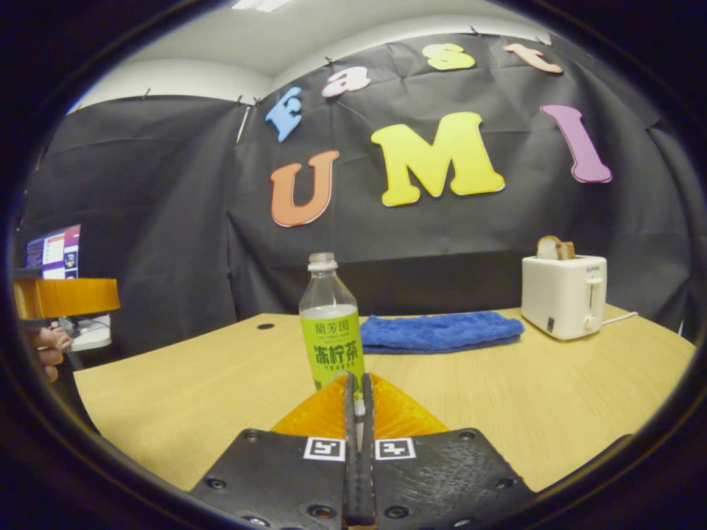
### Check whether the distance from the camera to the surface at column 397, row 336 exceeds 800 mm.
no

### Work out which of the folded blue towel seen at column 440, row 331 and the white toaster seen at column 563, row 294 is closer to the camera. Answer in a sentence.
That would be the white toaster.

### What's the range from the camera to the surface at column 182, row 175, in millimeters? Tell me briefly.
About 923 mm from the camera.

### Along the viewing direction, how far away is the surface at column 414, row 222, in millimeters? Answer in a sentence.
Its depth is about 650 mm.

### Range to the surface at column 233, row 171, in millimeters? Answer in a sentence.
It's roughly 1126 mm from the lens.

### From where this photo was taken, how far away is the surface at column 343, row 156, in millimeters? Answer in a sentence.
The camera is 788 mm from the surface at column 343, row 156.

